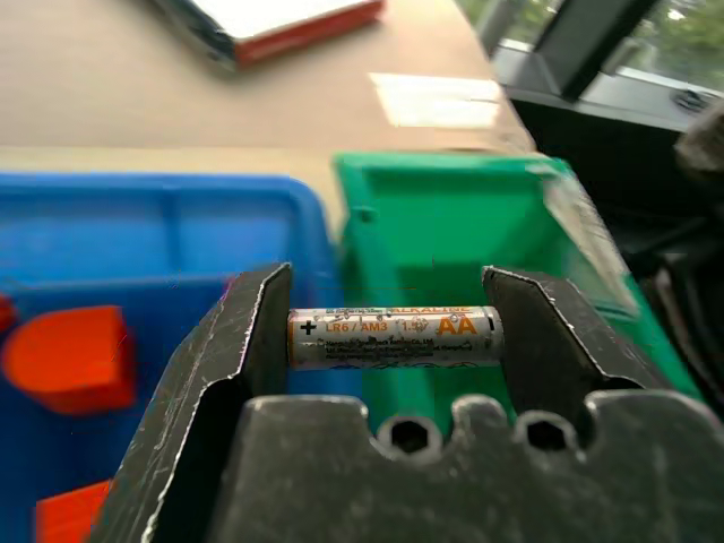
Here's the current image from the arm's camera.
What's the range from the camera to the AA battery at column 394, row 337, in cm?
9.7 cm
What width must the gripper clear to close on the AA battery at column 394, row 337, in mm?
13 mm
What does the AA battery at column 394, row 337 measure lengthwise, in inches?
1.8 in
